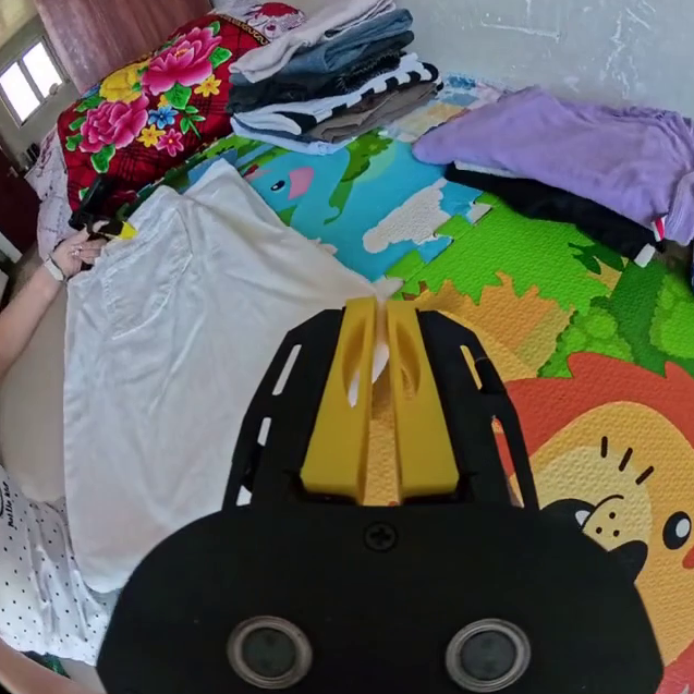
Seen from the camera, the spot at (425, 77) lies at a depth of 564mm.
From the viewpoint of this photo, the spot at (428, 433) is 72mm away.
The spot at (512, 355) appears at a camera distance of 300mm.
